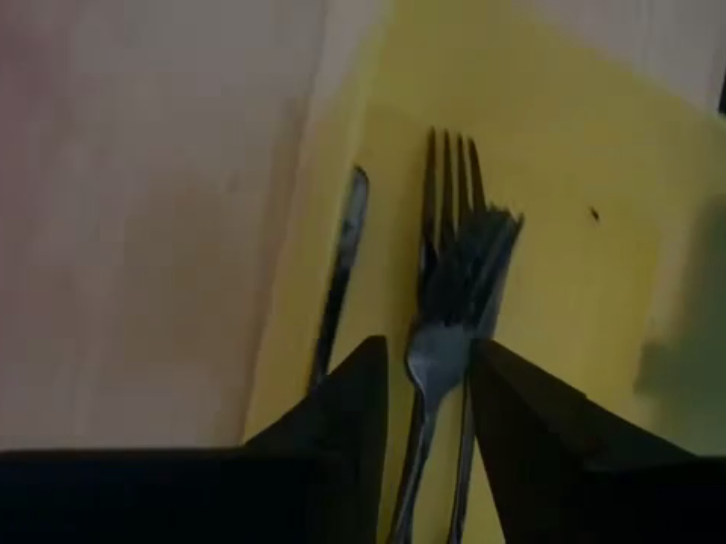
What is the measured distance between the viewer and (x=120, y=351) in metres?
0.153

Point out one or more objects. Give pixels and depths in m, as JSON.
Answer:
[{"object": "dark metal fork", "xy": [454, 295], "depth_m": 0.176}]

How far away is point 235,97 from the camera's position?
0.518 ft

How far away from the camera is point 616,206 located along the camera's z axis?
0.705ft

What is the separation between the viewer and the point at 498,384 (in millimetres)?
83

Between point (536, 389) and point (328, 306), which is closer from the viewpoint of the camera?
point (536, 389)

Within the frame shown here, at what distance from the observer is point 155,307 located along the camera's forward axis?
15.5cm

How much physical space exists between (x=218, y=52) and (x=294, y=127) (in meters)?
0.032

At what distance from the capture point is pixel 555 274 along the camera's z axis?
0.206 metres

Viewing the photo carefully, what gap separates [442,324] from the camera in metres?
0.174

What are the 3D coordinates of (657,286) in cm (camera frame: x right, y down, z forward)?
(14.3, 0.7, 22.8)

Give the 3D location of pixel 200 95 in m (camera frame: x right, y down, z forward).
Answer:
(-0.050, -0.054, 0.154)

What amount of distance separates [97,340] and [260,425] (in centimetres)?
5.7

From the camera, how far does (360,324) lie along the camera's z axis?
17.6cm

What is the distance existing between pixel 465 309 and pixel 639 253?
0.106 metres

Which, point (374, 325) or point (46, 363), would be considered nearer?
point (46, 363)

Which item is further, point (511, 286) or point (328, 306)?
point (511, 286)
